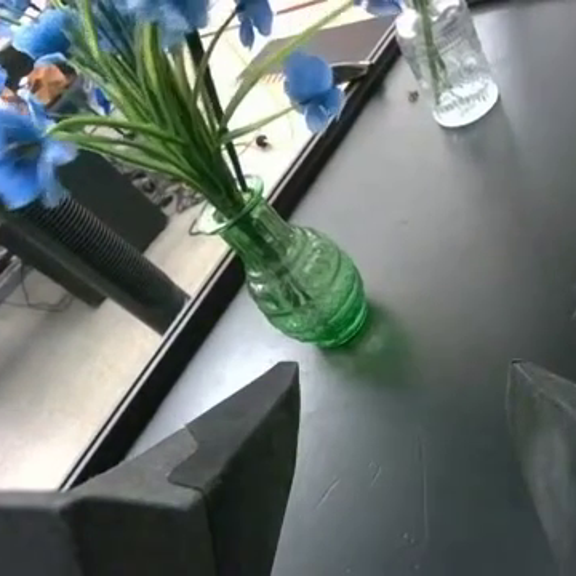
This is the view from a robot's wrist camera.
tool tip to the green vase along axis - 22.9 cm
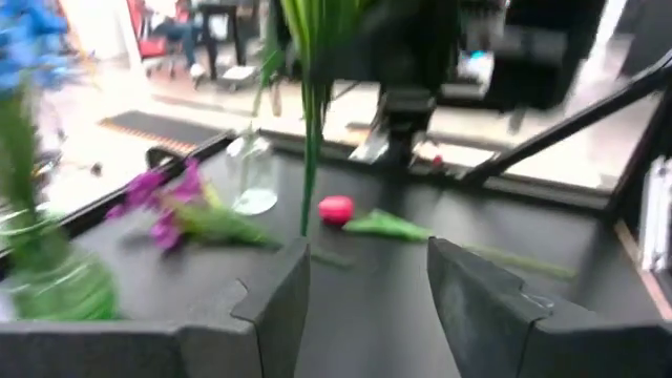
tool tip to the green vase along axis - 15.0 cm
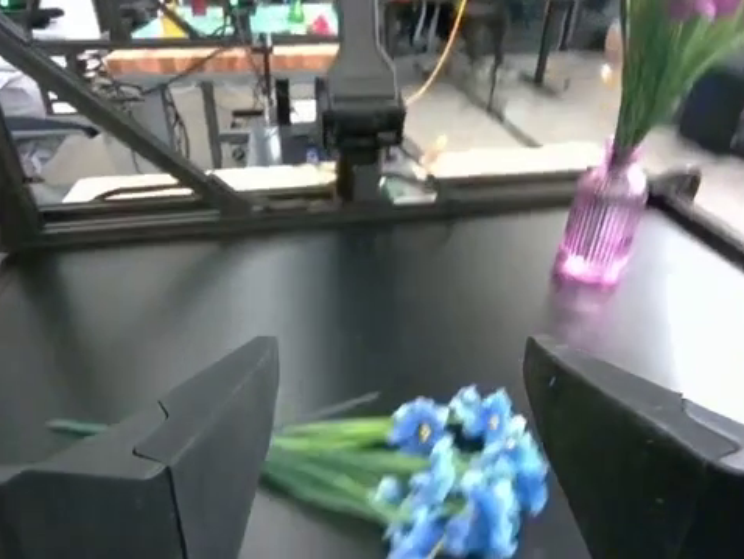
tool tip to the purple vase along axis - 34.3 cm
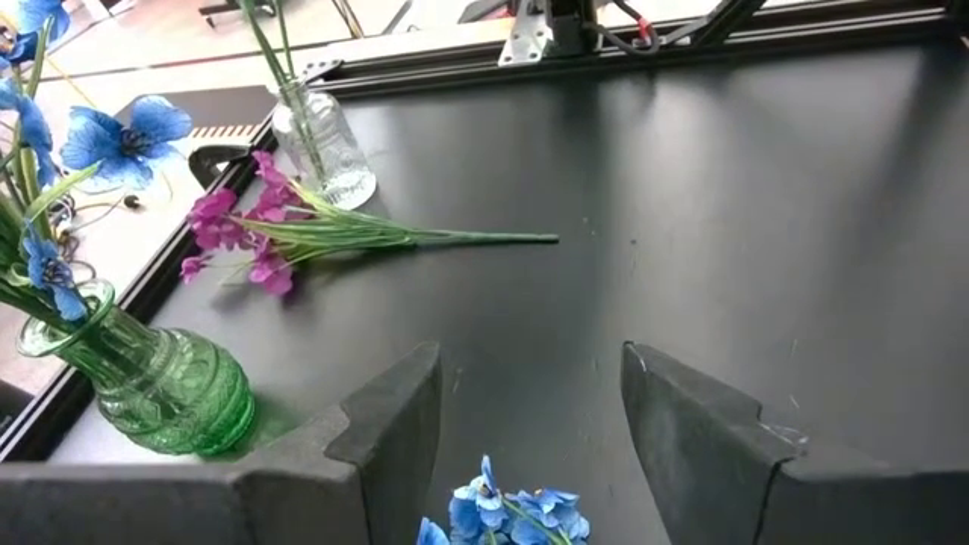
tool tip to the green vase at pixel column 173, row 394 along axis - 15.2 cm
